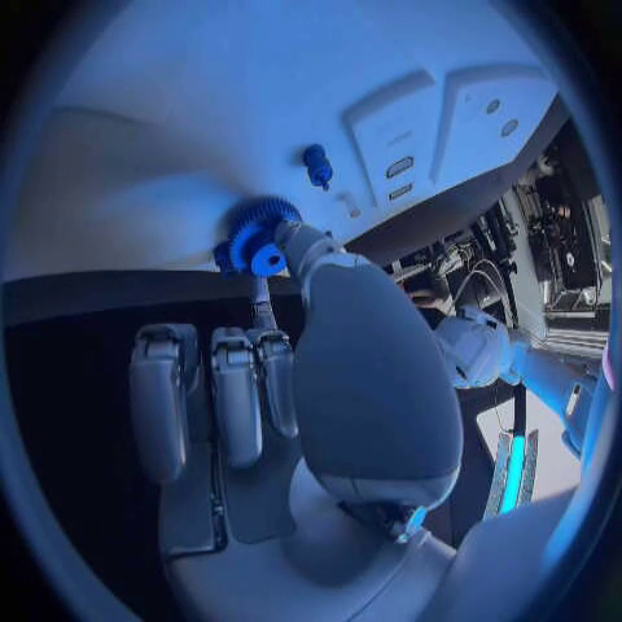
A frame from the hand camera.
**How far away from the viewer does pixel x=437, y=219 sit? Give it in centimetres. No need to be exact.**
27 centimetres

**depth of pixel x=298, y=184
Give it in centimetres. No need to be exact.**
11 centimetres

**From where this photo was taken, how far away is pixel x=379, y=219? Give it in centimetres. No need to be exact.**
20 centimetres

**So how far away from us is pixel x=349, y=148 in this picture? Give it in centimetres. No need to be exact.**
9 centimetres

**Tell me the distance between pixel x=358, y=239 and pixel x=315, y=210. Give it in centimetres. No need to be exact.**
13 centimetres

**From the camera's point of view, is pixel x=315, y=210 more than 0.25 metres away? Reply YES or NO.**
NO

